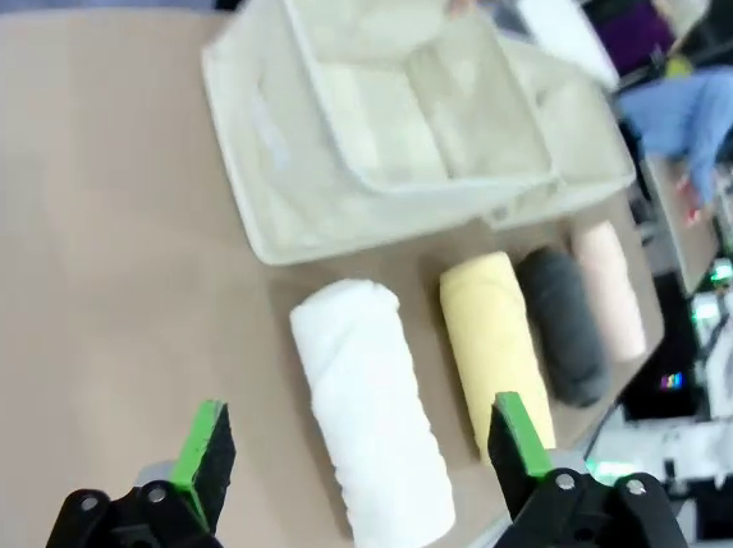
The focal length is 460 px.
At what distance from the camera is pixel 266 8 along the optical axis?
0.993 feet

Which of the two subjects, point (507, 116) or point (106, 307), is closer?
point (106, 307)

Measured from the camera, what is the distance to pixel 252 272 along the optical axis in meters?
0.361

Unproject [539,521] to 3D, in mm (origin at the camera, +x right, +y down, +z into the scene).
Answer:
(35, 50, 79)

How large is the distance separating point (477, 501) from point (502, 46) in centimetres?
49.1

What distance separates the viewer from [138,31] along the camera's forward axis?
34.8 cm

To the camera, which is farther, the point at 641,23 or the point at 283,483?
the point at 641,23

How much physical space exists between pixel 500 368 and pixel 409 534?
0.586 feet

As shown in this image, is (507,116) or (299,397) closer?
(299,397)

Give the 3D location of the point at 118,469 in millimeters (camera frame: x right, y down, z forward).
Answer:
(-166, 131, 260)

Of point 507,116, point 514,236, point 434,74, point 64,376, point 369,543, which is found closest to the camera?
point 64,376

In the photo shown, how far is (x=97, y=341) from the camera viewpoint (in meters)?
0.276

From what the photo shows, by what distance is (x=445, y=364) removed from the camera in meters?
0.459

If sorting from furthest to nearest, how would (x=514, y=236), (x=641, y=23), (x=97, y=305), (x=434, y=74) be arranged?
(x=641, y=23) > (x=514, y=236) > (x=434, y=74) > (x=97, y=305)

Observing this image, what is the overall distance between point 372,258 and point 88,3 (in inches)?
57.87

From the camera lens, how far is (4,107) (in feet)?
0.859

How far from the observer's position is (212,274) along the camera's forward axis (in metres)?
0.340

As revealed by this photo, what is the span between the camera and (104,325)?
0.923 feet

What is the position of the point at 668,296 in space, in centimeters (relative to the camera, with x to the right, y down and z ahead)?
(128.1, 9.3, 167.6)

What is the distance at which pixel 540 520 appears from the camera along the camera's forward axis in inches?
3.14

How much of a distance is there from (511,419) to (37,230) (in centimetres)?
31.5

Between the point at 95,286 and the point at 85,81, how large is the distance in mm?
176

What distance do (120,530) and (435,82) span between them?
0.549 meters
